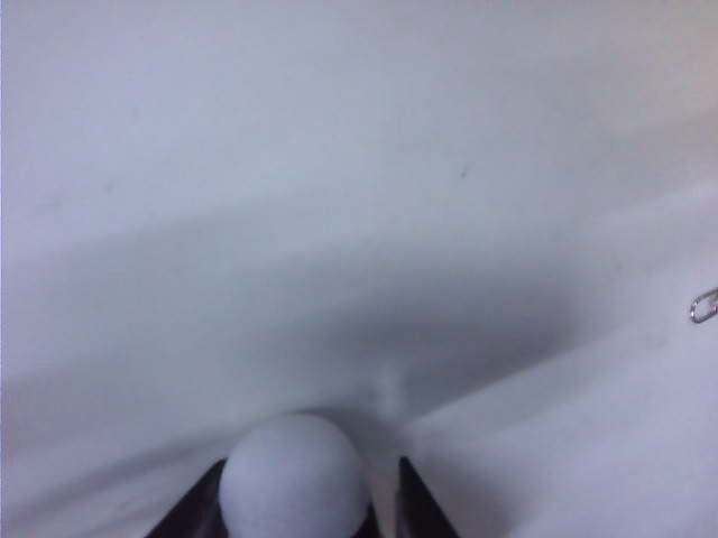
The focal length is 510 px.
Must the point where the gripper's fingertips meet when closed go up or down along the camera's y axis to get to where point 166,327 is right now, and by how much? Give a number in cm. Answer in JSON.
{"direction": "up", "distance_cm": 2.7}

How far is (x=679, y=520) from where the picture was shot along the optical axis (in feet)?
0.56

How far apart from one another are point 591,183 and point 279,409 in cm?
8.3

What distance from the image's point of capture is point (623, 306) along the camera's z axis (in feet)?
0.42

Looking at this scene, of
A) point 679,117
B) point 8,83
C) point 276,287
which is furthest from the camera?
point 679,117

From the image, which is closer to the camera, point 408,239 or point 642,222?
point 408,239

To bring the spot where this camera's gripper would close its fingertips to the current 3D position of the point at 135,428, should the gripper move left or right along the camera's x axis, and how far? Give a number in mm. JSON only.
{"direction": "left", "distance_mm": 33}

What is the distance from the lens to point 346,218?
0.10 metres

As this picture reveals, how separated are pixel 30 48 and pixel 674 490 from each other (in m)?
0.20

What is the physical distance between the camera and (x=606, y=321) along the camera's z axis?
0.13m

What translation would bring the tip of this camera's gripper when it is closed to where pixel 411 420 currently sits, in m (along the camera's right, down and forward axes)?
(0.019, -0.002, 0.020)

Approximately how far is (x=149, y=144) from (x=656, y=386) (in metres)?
0.14

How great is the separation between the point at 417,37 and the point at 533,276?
5.7 cm

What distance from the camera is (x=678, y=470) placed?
0.16 meters

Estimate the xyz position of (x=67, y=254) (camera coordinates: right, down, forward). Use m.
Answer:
(-0.047, -0.002, 0.081)

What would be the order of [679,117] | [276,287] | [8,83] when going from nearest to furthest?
[8,83] → [276,287] → [679,117]

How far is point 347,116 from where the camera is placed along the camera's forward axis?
9.0cm

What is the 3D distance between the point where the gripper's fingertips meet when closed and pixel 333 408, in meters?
0.01

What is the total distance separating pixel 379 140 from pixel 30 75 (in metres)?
0.05

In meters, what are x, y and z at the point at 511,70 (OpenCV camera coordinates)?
(0.028, -0.038, 0.098)

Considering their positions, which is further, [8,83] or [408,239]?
[408,239]

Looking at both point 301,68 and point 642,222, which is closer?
point 301,68

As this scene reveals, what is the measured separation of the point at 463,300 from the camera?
0.364 feet

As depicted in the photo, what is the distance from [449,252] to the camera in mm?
106

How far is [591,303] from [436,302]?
4.3 centimetres

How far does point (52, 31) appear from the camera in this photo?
0.07 meters

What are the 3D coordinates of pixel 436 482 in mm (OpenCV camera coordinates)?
(17, 52, 124)
